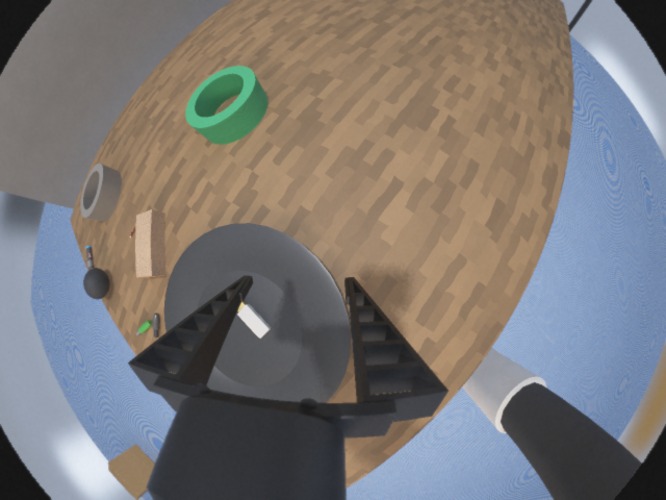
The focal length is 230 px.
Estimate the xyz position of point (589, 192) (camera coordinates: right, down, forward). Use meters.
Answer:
(1.811, -0.408, 0.888)

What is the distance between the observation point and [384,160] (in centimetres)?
24.7

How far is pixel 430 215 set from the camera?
0.777 ft

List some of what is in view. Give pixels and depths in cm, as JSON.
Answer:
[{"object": "plate", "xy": [280, 299], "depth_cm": 24.5}, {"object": "box", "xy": [150, 244], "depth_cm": 24.6}, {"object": "plug", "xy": [253, 320], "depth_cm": 23.8}, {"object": "ball", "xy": [96, 283], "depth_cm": 24.6}]

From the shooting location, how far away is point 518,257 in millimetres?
220

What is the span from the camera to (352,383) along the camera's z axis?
23.2cm

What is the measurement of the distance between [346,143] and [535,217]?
261 millimetres

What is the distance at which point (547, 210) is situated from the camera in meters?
0.217

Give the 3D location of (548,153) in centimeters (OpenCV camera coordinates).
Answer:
(32.1, -14.3, 22.0)

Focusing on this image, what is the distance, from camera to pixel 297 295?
23.9 cm

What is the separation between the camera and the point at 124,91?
348mm

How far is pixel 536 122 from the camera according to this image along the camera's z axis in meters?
0.225

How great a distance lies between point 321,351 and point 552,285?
143.4 centimetres

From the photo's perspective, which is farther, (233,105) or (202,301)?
(202,301)

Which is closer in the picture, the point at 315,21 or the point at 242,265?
the point at 242,265

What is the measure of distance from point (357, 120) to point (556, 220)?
57.28 inches

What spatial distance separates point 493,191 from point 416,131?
118 mm
